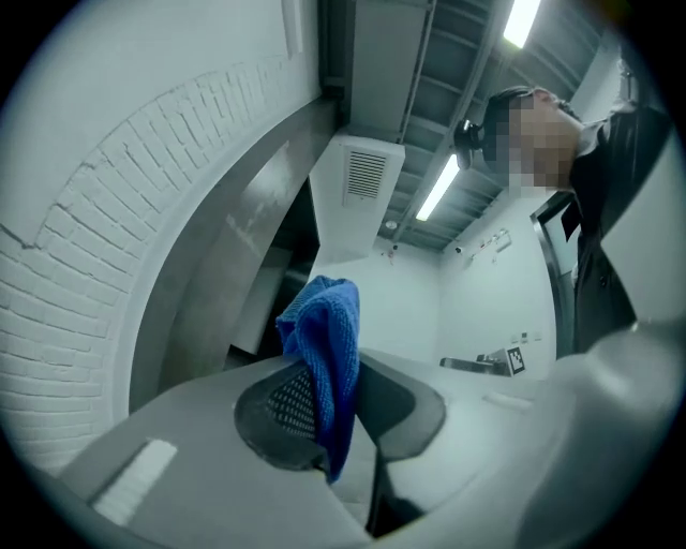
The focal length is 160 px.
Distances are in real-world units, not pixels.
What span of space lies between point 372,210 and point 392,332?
2006 millimetres

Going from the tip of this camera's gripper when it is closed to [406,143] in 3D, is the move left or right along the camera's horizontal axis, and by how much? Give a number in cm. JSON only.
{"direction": "right", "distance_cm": 82.6}

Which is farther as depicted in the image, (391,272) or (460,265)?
(391,272)

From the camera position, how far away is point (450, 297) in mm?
2472

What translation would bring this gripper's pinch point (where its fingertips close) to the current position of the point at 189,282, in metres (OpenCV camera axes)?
(-0.487, -0.018, 0.299)

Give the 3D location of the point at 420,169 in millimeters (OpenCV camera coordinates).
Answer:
(1118, -1386, 1855)

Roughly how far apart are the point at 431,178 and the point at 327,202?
4.739ft

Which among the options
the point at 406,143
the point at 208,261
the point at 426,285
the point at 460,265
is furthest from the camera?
the point at 426,285

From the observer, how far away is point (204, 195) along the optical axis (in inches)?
21.18

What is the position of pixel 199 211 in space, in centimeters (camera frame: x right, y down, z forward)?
(-56.0, -24.1, 51.2)

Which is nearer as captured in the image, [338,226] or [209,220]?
[209,220]

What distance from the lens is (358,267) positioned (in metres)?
3.06

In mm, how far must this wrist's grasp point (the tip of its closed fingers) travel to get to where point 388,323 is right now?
2824

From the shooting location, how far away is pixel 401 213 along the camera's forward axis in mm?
2651

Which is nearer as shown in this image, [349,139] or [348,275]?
[349,139]

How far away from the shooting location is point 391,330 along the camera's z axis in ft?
8.57

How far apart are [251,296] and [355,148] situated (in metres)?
3.18

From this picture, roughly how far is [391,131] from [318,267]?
2396 mm

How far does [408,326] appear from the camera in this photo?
2639 millimetres

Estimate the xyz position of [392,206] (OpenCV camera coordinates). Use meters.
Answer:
(0.916, -1.104, 2.554)

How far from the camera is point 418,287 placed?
291.1cm

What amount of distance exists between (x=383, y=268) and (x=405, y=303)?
79.2cm

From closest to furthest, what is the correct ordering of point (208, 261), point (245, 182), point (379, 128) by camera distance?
1. point (208, 261)
2. point (245, 182)
3. point (379, 128)

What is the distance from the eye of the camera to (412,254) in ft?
10.48

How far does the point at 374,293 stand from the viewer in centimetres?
286.9

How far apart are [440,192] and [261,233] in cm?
217.7

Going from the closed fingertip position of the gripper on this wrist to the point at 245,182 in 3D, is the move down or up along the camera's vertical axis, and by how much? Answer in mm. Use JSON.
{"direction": "up", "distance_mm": 426}
